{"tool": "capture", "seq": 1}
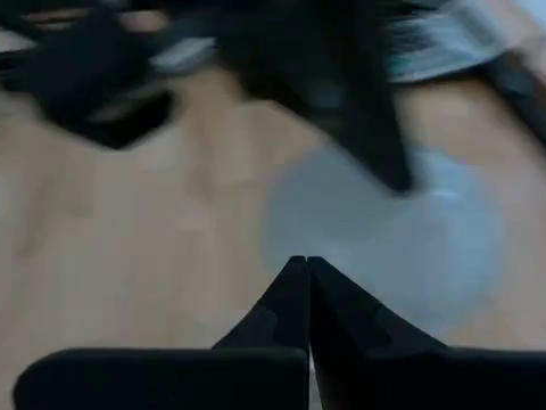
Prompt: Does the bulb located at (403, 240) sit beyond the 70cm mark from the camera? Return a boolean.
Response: false

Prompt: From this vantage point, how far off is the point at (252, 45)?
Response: It's about 13.2cm away.

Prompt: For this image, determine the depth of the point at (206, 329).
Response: Approximately 29.0cm.

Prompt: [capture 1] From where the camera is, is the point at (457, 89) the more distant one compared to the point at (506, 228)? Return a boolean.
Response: true

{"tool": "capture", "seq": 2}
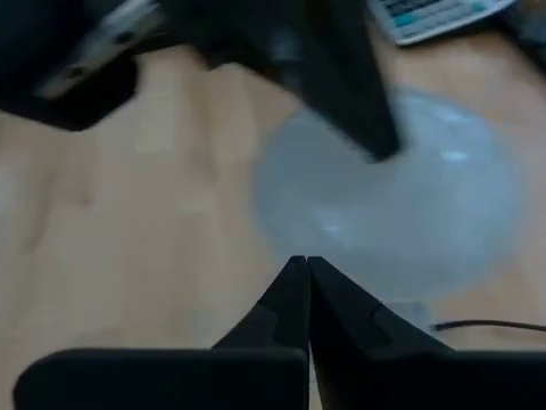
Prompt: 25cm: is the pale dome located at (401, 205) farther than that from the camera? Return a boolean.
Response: true

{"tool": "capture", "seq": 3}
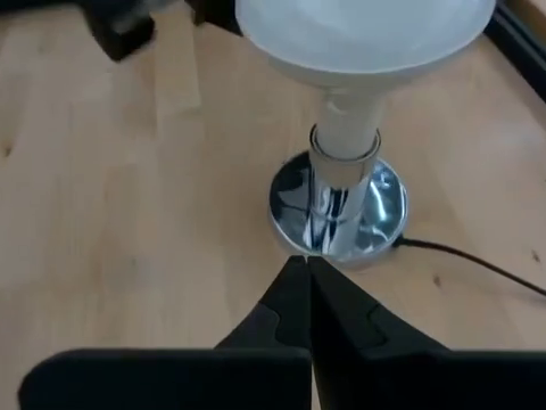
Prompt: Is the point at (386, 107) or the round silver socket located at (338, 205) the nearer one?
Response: The round silver socket located at (338, 205), I think.

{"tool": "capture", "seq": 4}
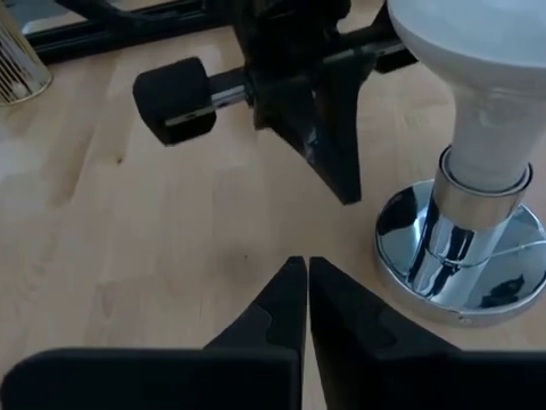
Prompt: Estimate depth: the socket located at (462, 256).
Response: Roughly 21.1cm from the viewpoint.

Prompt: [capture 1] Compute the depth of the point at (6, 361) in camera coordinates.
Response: 28.3cm.

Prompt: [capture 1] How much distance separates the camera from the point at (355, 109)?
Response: Roughly 14.1cm from the viewpoint.

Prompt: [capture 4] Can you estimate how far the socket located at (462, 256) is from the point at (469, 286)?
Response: About 1.7cm, straight-line.

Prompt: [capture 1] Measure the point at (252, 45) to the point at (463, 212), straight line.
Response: About 28.7cm apart.

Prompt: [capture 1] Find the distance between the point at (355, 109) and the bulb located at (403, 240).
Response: Estimated: 21.6cm.

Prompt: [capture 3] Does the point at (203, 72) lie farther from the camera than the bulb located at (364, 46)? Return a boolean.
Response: true

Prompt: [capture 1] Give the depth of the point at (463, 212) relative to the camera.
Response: The depth is 34.3cm.

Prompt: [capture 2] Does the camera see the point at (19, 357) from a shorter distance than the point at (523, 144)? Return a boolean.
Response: true

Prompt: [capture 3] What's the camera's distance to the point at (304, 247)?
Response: I'd say 24.7cm.

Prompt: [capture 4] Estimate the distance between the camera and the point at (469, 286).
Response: Roughly 20.5cm.

